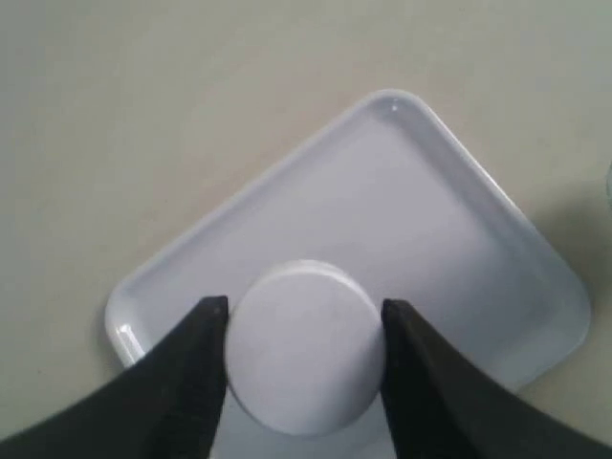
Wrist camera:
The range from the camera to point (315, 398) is 9.0 cm.
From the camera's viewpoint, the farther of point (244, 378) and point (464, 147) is point (464, 147).
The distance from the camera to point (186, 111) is 35.0 cm.
